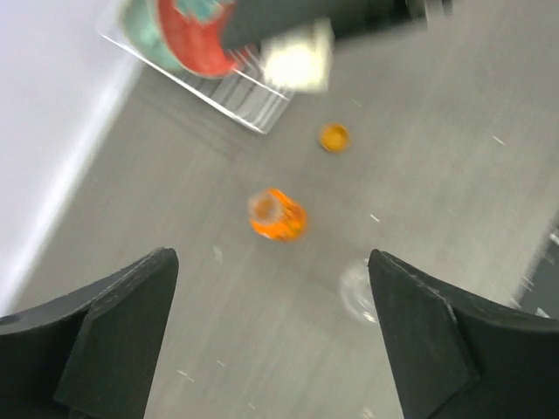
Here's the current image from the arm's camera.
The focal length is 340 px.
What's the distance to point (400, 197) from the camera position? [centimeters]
46.6

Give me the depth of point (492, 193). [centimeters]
43.3

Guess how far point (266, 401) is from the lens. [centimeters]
47.5

